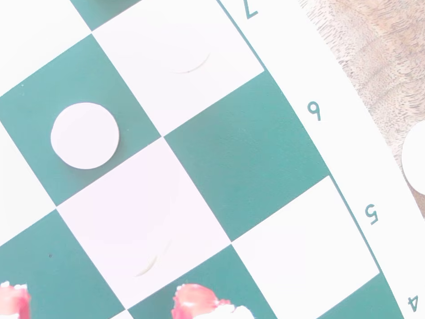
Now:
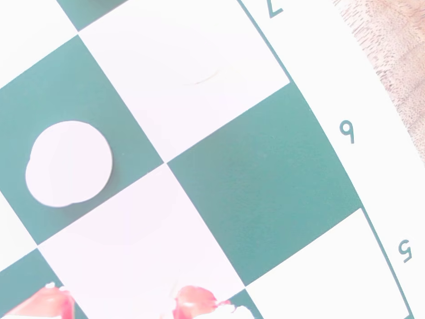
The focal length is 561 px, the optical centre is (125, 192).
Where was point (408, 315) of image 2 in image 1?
[379, 273]
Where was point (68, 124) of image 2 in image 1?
[83, 105]
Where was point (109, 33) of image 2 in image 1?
[117, 32]
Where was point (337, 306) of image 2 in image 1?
[313, 262]
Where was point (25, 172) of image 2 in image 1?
[47, 145]
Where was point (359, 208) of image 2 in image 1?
[328, 175]
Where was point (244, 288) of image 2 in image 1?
[231, 243]
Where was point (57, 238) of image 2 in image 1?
[73, 200]
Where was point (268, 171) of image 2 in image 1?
[248, 144]
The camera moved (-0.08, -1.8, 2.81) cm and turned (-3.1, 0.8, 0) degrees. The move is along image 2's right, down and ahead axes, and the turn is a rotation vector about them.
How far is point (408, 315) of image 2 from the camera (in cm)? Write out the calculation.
Same point in image 1: (379, 273)
Lens distortion: too large to triangulate
Estimated depth ≈ 13.8 cm
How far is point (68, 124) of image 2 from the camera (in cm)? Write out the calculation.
Same point in image 1: (83, 105)
Lens distortion: small
Without the rotation = (83, 105) rotated by (3.1, -0.8, 0) degrees = (75, 74)
Disparity in y = 74 - 124 = -50 px
Pixels from centre = 74 - 192 = -118 px
Depth = (focal length × move down - pixels from centre × move ahead) / disparity = (561 × (-1.8) - (-118) × 2.81) / (-50) = (-1009.8 - (-331.58)) / (-50) = -678.22 / (-50) = 13.6 cm
